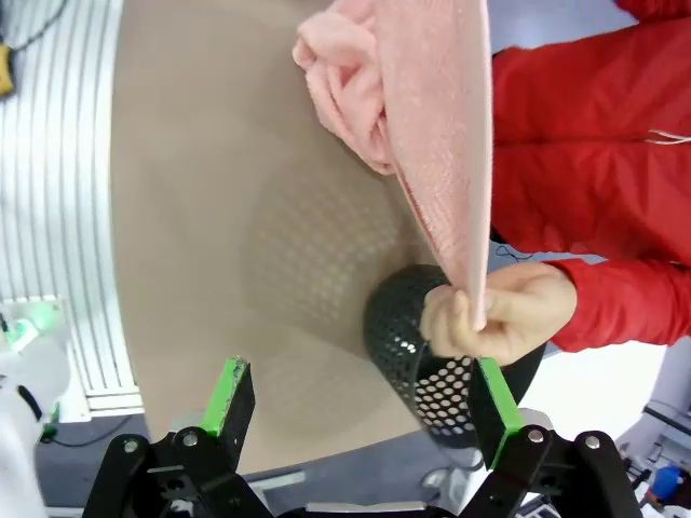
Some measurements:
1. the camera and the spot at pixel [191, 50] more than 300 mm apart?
Yes
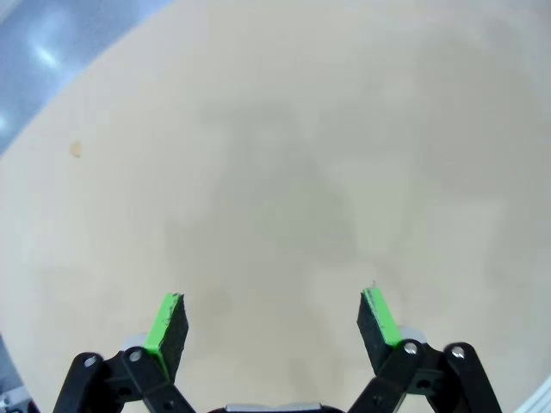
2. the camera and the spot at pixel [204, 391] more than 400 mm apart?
No
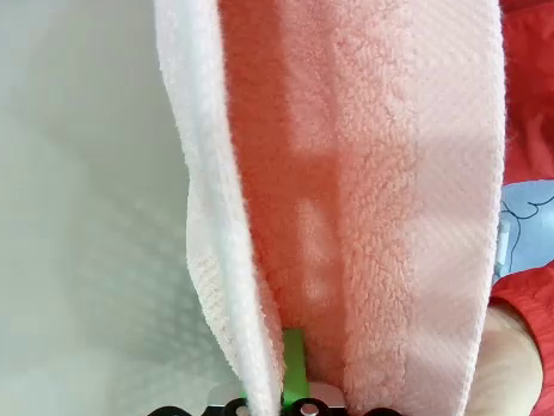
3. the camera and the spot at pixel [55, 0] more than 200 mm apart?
Yes
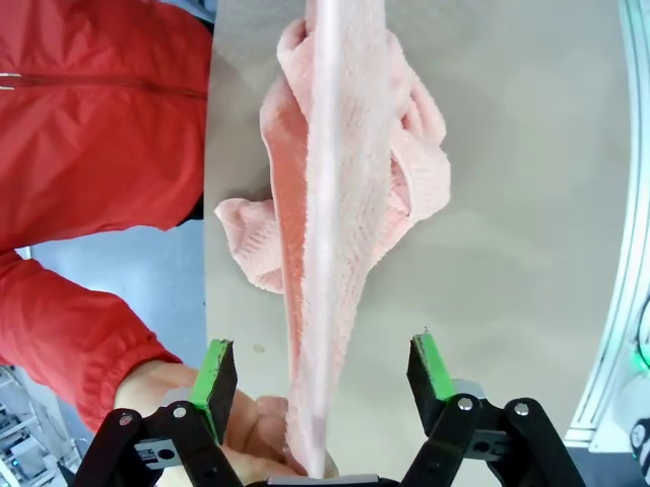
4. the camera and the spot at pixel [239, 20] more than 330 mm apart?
Yes
